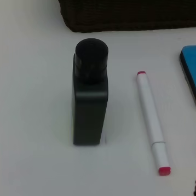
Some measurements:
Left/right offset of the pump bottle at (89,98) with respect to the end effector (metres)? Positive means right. +0.017
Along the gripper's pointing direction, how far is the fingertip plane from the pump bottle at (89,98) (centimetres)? 20.7
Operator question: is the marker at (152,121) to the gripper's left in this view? No
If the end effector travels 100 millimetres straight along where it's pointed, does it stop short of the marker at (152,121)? Yes
